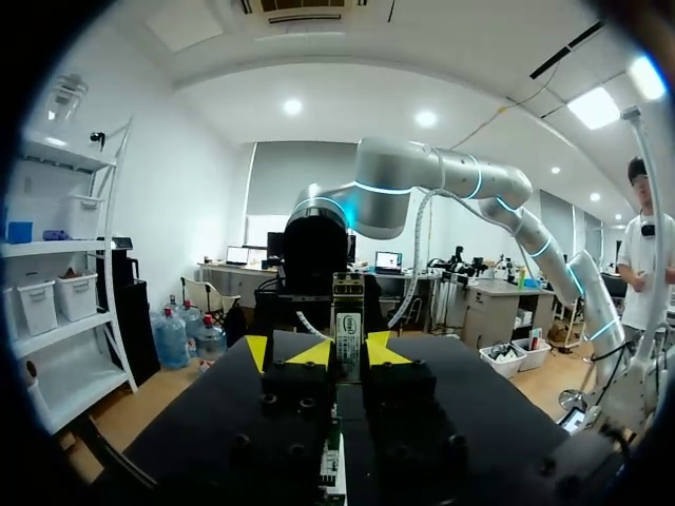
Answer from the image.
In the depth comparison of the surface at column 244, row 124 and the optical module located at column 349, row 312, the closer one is the optical module located at column 349, row 312.
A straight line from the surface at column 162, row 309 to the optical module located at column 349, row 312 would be 2.49 m long.
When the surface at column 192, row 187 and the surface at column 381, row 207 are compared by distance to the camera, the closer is the surface at column 381, row 207.
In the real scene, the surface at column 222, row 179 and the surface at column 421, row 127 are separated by 2.76 m, point to point.
